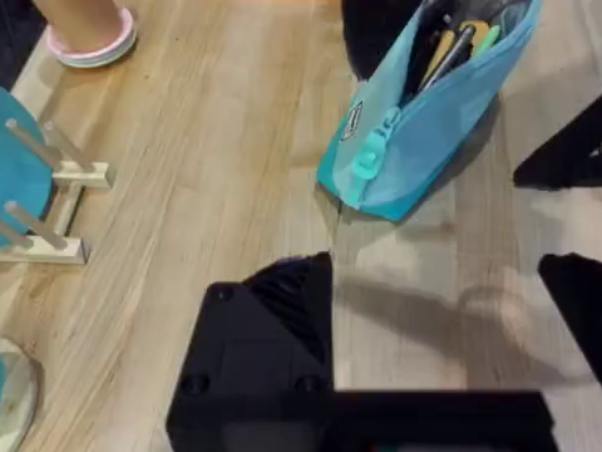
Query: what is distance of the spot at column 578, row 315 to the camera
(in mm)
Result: Around 134 millimetres
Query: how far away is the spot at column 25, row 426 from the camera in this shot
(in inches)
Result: Around 11.8 inches
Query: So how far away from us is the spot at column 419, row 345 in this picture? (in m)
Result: Around 0.304 metres
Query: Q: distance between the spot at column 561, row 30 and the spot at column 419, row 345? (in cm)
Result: Around 34.8 centimetres
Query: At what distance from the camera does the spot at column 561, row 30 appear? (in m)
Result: Around 0.432 metres
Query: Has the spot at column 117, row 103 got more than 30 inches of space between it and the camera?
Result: No
